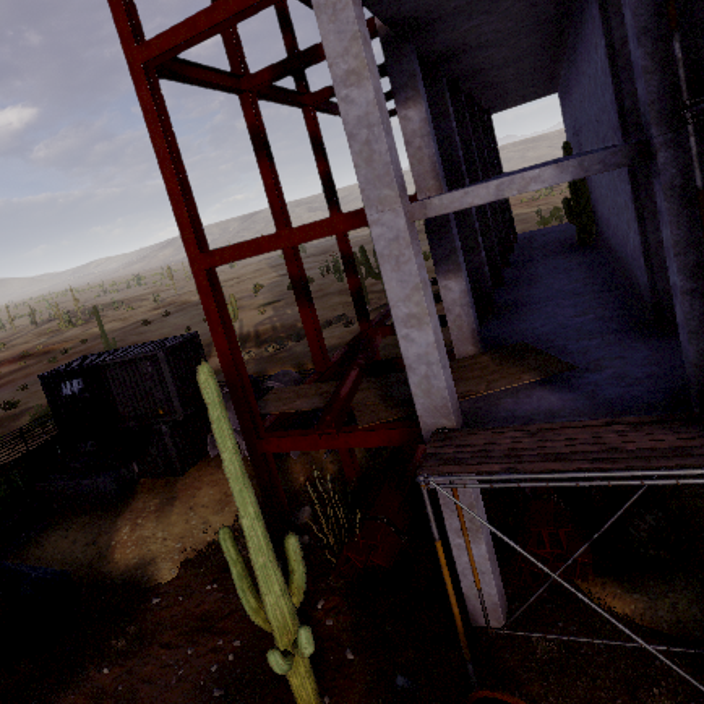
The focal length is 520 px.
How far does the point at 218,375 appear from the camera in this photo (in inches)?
1388

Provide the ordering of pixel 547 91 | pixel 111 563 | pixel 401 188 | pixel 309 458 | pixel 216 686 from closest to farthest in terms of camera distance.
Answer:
1. pixel 401 188
2. pixel 216 686
3. pixel 111 563
4. pixel 309 458
5. pixel 547 91

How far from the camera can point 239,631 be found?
11593 millimetres

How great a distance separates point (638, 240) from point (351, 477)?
30.6ft

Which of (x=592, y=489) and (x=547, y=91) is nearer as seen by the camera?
(x=592, y=489)

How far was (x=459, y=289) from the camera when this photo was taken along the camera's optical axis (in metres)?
12.4

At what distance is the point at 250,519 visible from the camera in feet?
27.1

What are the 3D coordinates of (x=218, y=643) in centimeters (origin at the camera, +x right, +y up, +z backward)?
(-290, -613, -1137)

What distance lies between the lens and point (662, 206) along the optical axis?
24.2 ft

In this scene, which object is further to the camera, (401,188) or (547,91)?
(547,91)

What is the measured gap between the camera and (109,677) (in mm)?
10962

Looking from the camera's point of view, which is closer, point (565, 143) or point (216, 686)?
point (216, 686)

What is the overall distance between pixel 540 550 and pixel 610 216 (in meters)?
10.5

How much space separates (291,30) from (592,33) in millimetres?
9049

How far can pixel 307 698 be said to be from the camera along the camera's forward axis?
29.7 ft

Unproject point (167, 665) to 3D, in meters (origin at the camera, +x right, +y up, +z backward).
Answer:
(-3.89, -6.48, -11.07)

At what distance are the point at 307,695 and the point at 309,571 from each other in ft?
11.8

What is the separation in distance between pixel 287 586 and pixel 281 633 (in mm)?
719

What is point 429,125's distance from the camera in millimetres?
11496

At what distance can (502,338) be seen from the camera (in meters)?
13.9

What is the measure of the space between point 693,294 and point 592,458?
2.62m

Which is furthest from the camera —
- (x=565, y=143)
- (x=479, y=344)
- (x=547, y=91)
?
(x=547, y=91)

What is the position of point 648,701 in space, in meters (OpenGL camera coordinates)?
(4.13, -4.90, -8.30)
